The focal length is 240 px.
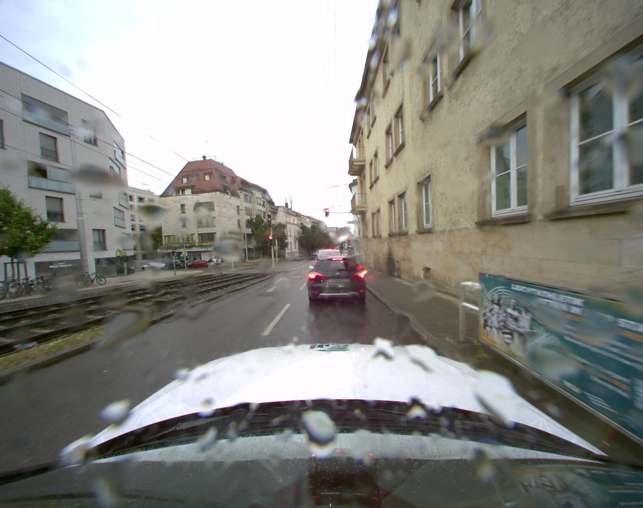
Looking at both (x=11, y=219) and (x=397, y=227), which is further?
(x=11, y=219)

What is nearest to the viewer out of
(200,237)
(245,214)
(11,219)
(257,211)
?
(11,219)

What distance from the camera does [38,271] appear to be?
22183mm

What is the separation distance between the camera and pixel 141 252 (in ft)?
234

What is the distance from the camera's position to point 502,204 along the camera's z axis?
529cm

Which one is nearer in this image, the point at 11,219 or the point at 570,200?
the point at 570,200

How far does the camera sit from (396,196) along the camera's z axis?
1184 centimetres

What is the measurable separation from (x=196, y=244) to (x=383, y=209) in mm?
46779

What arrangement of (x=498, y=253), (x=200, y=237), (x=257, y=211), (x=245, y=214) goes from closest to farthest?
(x=498, y=253), (x=200, y=237), (x=245, y=214), (x=257, y=211)

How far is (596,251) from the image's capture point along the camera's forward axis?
10.0 ft

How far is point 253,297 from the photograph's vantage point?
8.87 metres

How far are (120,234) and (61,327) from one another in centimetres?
3136

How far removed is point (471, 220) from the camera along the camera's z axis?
5772 mm

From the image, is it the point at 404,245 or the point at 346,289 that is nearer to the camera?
the point at 346,289

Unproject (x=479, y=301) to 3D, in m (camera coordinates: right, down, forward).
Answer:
(2.04, 0.61, 3.09)

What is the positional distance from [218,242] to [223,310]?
46.5 m

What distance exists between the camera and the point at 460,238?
20.5ft

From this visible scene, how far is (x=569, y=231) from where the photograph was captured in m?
3.40

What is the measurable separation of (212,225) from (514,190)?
5264cm

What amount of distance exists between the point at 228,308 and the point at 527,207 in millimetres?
7322

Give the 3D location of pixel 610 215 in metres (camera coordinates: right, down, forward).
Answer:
(3.54, -0.47, 2.89)

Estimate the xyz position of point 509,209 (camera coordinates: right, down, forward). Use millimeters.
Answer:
(3805, -886, 4799)

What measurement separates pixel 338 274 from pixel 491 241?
380 centimetres
